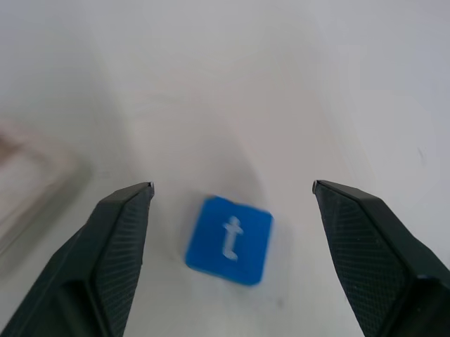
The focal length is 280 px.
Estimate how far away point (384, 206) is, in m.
0.074
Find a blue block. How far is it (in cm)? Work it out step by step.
Pixel: (232, 233)
Edges: (220, 276), (242, 205)
Span in pixels = √((242 - 220)² + (276 - 205)²) = 74 px
True span ≈ 3.1 cm
Distance from the camera = focal length × true span / span in pixels = 280 × 3.1 / 74 = 11.7 cm
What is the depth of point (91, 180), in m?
0.126
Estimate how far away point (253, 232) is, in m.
0.116
